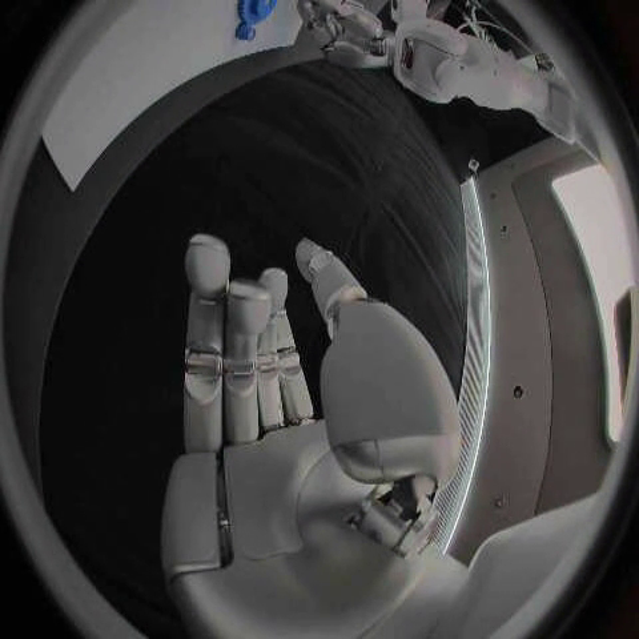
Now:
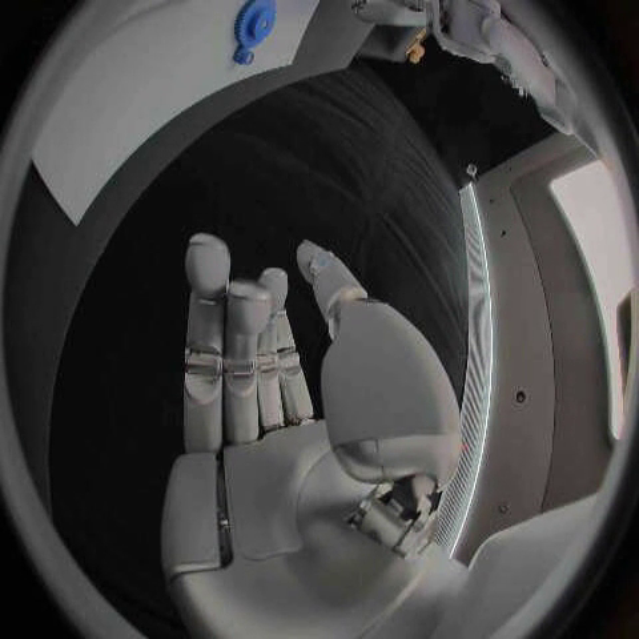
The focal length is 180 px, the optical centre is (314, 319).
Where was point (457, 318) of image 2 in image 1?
[456, 312]
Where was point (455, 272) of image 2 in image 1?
[455, 265]
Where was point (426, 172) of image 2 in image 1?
[428, 164]
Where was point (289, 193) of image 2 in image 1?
[288, 178]
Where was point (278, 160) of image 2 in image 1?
[278, 145]
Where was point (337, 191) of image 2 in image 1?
[337, 178]
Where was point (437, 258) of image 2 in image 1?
[437, 251]
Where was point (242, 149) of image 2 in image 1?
[241, 134]
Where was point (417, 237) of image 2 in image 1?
[417, 228]
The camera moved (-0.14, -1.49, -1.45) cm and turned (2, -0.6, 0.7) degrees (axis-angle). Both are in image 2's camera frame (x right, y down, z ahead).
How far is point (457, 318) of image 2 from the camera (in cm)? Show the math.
Same point in image 1: (456, 312)
Lens distortion: too large to triangulate
Depth by eye ~ 126.0 cm
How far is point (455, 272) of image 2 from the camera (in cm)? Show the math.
Same point in image 1: (455, 265)
Lens distortion: too large to triangulate
Depth by eye ~ 134.0 cm
